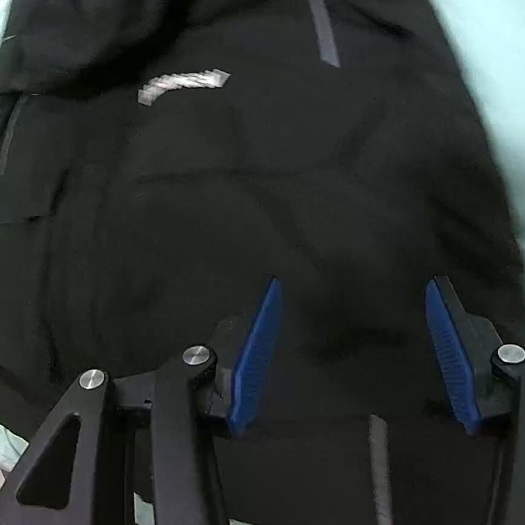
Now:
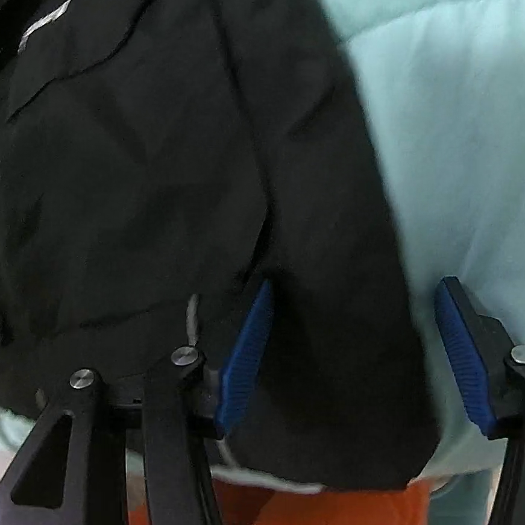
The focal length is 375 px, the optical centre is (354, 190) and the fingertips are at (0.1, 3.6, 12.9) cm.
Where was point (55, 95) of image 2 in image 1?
[220, 185]
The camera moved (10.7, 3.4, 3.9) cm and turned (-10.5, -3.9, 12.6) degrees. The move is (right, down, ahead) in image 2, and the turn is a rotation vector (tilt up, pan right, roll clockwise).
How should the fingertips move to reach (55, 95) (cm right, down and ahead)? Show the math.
In image 1: (220, 185)
Lens distortion: too large to triangulate
Estimated depth ≈ 14.8 cm
Right of the camera ≈ -16.0 cm
Down from the camera ≈ -5.1 cm
Offset = (right, down, depth) - fingertips = (-16.0, -5.1, 14.8) - (0.1, 3.6, 12.9) = (-16.1, -8.7, 1.9) cm
Between the fingers? no
